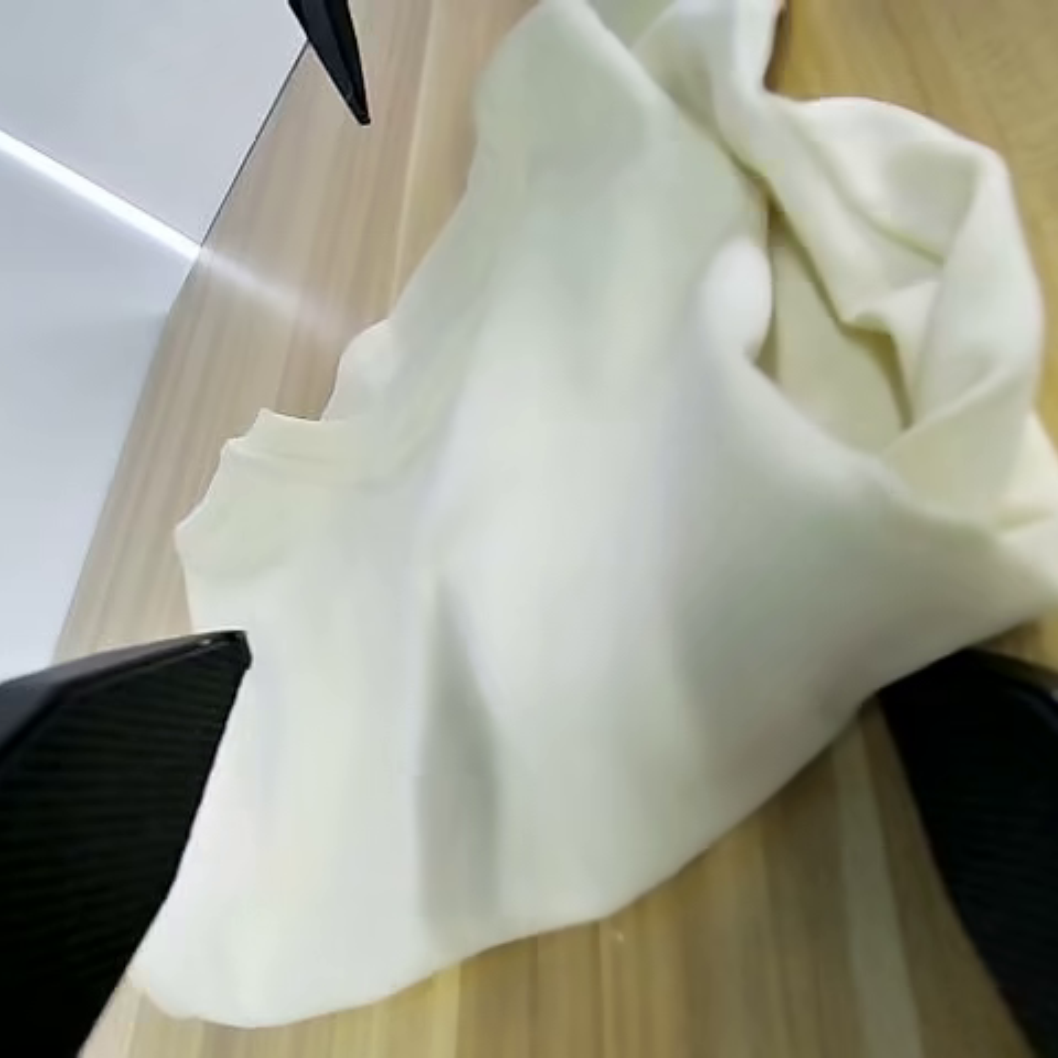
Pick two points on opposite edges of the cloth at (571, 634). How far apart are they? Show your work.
Actual span ≈ 21.7 cm
Edges: (311, 1014), (925, 120)
Apparent span = √((925 − 311)² + (1014 − 120)²) = 1085 px
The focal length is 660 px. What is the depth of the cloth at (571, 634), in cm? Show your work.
Distance from the camera = focal length × actual span / apparent span = 660 × 21.7 / 1085 = 13.2 cm
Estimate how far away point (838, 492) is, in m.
0.08
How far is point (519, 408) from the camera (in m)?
0.17
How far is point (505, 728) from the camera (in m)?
0.13
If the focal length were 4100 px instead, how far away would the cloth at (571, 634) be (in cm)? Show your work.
Distance from the camera = focal length × actual span / apparent span = 4100 × 21.7 / 1085 = 82.0 cm
